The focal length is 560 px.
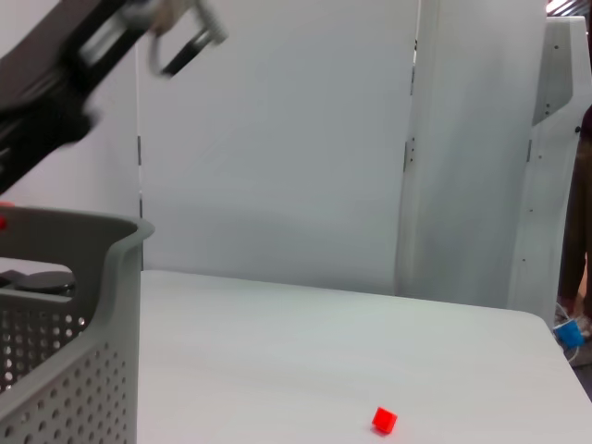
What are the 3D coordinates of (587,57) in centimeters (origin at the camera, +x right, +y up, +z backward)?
(71.4, 40.3, -136.4)

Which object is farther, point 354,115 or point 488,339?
point 354,115

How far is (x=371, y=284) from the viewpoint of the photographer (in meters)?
0.846

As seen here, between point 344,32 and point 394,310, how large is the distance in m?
0.379

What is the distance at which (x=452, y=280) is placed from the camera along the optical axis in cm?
86.5

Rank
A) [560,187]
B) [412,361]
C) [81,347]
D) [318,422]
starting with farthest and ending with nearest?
[560,187] > [412,361] > [318,422] > [81,347]

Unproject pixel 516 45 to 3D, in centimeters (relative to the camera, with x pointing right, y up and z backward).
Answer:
(31.0, 24.7, -78.0)

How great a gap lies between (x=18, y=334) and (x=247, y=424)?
0.196 meters

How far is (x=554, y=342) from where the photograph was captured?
2.194 ft

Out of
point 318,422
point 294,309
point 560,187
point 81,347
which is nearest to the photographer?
point 81,347

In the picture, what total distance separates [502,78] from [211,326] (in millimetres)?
521

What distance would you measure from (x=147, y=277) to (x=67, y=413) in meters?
0.572

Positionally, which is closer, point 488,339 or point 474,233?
point 488,339

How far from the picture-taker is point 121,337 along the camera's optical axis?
1.034 ft

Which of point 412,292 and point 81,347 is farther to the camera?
point 412,292

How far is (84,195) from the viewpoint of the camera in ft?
2.374

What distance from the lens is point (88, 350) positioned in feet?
0.868

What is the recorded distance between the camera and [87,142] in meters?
0.723

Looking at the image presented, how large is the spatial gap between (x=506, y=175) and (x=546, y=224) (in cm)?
75.2

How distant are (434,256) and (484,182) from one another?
130 millimetres

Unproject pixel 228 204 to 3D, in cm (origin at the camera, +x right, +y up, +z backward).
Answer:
(-9.3, 3.1, -84.6)

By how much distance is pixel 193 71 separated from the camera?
807mm

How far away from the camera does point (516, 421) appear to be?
50.1 centimetres
